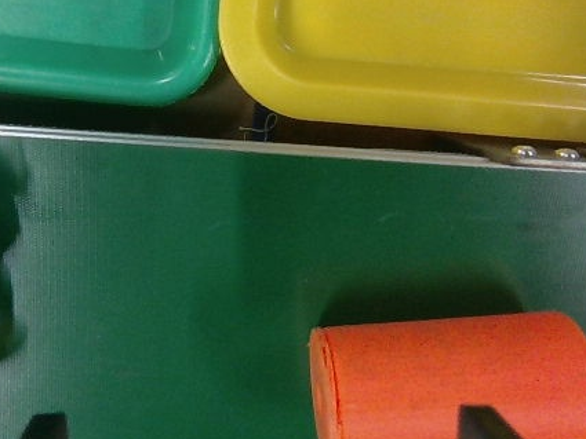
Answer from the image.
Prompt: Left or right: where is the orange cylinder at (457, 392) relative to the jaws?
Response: To center on the orange cylinder at (457, 392), the arm must translate right.

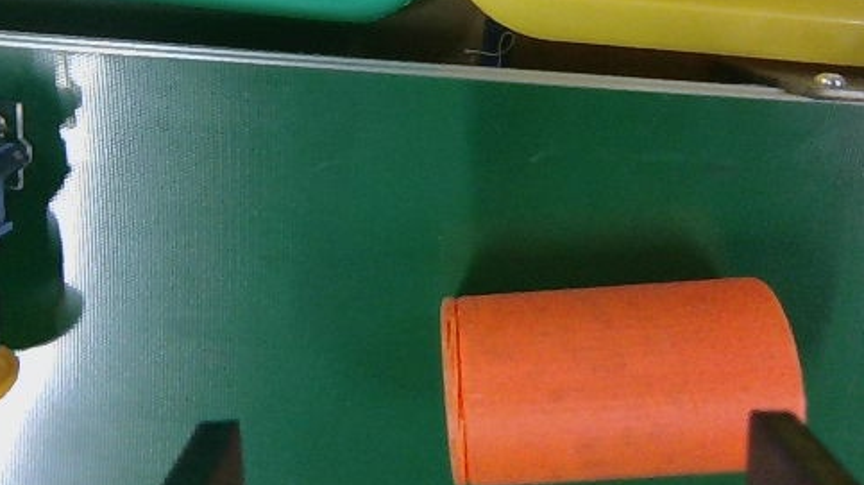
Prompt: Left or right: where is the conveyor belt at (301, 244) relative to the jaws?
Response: To center on the conveyor belt at (301, 244), the arm must translate left.

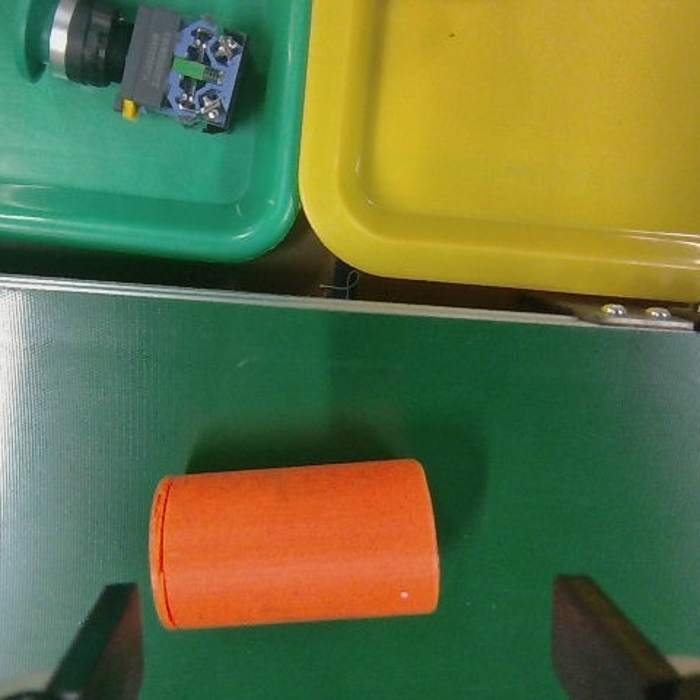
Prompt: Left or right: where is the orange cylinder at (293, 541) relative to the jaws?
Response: To center on the orange cylinder at (293, 541), the arm must translate left.

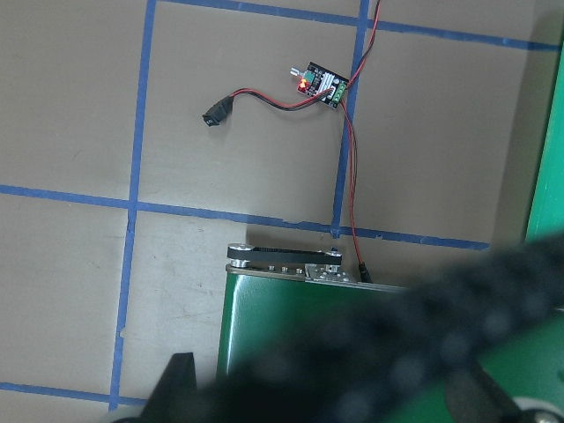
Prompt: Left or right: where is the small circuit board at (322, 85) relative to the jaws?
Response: To center on the small circuit board at (322, 85), the arm must translate right.

